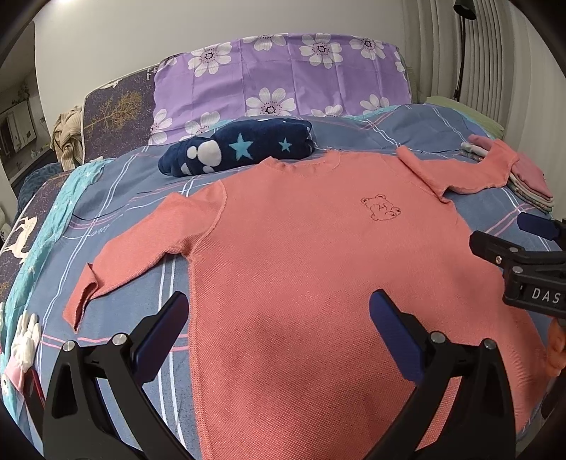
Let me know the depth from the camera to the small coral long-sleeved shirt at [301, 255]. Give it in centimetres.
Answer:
It's 23.4cm away.
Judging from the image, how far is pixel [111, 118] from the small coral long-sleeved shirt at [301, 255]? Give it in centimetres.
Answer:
I'd say 129.7cm.
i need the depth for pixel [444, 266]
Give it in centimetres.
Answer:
It's 19.8cm away.
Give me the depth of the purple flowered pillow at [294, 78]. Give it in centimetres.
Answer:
90.4cm, roughly.
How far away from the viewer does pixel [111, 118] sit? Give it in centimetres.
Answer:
80.6cm or so.
